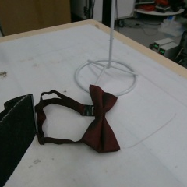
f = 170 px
**Question:** how far is it the surface at (121, 157) to the surface at (37, 178)
A: 112 millimeters
B: 381 millimeters
C: 207 millimeters
D: 701 millimeters
**Answer:** A

**Question:** How long would a straight line from the surface at (155, 155) to the surface at (106, 160) be?
A: 116 millimeters
B: 69 millimeters
**Answer:** B

**Question:** Depth to the surface at (174, 90), please.
A: 343 millimeters
B: 193 millimeters
**Answer:** A

**Question:** Find the distance between the surface at (5, 63) and the camera.
A: 272 millimeters
B: 638 millimeters
C: 178 millimeters
D: 417 millimeters
**Answer:** D

**Question:** distance from camera to the surface at (155, 155)?
A: 131 millimeters
B: 744 millimeters
C: 234 millimeters
D: 418 millimeters
**Answer:** C

**Question:** Taking depth into account, what's the distance between the surface at (139, 119) and the surface at (174, 90)?
A: 533 millimeters
B: 251 millimeters
C: 119 millimeters
**Answer:** C

**Question:** What depth would a depth sensor at the camera report for the surface at (139, 119)?
A: 284 millimeters
B: 589 millimeters
**Answer:** A

**Question:** Find the distance between the surface at (121, 157) and the camera.
A: 233 millimeters
B: 140 millimeters
C: 390 millimeters
**Answer:** A

